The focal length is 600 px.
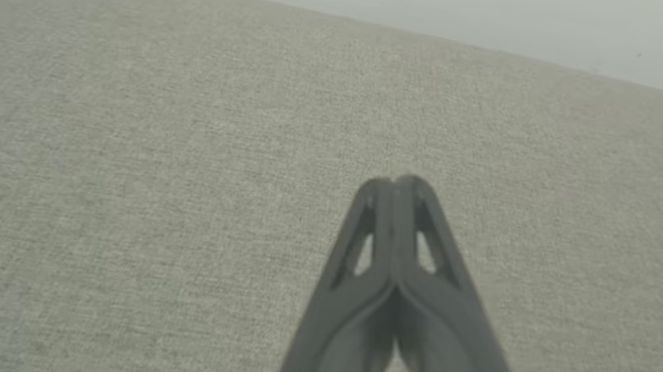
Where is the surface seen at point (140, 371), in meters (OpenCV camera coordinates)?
(-0.061, 0.060, 0.209)

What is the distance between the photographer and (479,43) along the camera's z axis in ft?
2.098

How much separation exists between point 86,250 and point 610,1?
567 millimetres

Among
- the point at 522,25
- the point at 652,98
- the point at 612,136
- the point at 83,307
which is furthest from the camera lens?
the point at 522,25

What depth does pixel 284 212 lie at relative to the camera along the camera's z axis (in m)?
0.273

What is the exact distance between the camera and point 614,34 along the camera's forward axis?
0.617 metres

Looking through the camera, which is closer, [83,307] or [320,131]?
[83,307]

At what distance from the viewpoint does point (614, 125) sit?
38.8 centimetres

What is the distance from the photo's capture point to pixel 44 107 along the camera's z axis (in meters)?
0.308

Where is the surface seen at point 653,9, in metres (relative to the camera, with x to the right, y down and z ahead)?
(0.343, -0.190, 0.595)

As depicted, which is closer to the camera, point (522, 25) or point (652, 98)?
point (652, 98)

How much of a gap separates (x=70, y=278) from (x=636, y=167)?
305mm

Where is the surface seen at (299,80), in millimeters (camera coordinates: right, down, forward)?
(-19, -65, 369)

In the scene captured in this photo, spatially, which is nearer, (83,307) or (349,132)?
(83,307)

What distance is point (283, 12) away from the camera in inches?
18.48

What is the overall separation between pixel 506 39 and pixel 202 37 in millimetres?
366

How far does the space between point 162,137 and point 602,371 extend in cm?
22.2

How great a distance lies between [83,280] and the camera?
0.764ft

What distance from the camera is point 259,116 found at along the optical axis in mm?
327

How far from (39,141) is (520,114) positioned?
26.7 centimetres

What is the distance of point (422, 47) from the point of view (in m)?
0.446

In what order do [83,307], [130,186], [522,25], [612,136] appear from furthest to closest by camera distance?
1. [522,25]
2. [612,136]
3. [130,186]
4. [83,307]

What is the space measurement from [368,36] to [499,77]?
0.341ft
